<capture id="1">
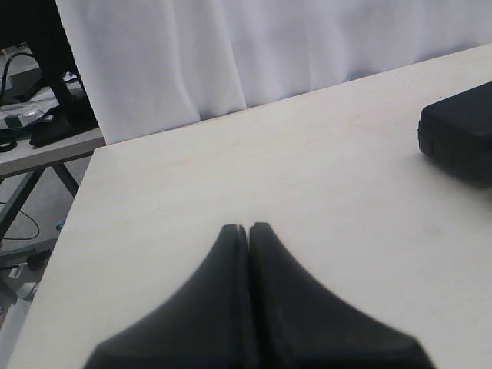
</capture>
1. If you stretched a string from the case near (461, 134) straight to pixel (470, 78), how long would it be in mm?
approx. 283 mm
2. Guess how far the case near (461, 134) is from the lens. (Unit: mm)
approx. 378 mm
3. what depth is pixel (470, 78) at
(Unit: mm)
approx. 600 mm
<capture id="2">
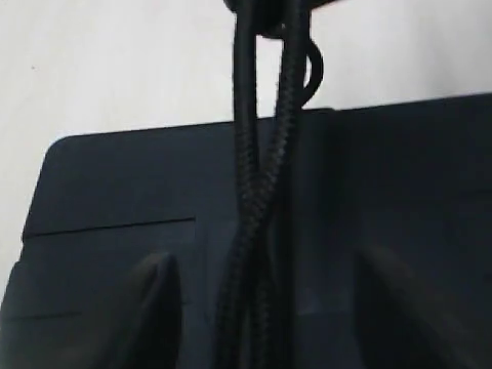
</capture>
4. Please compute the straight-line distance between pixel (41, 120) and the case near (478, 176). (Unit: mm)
approx. 303 mm
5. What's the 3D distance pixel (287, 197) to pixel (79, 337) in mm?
approx. 146 mm
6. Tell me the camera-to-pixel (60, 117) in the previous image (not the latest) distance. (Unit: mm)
approx. 852 mm
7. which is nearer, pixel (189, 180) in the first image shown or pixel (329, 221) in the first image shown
pixel (329, 221) in the first image shown
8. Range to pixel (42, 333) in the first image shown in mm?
approx. 365 mm
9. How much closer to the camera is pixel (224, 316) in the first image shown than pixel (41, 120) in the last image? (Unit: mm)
312 mm
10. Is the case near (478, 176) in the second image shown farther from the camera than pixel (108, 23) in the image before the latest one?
no
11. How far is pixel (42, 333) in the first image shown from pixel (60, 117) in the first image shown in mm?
approx. 598 mm
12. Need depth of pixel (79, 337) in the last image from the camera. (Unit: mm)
approx. 81 mm
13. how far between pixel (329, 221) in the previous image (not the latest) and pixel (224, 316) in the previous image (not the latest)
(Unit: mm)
approx. 351 mm
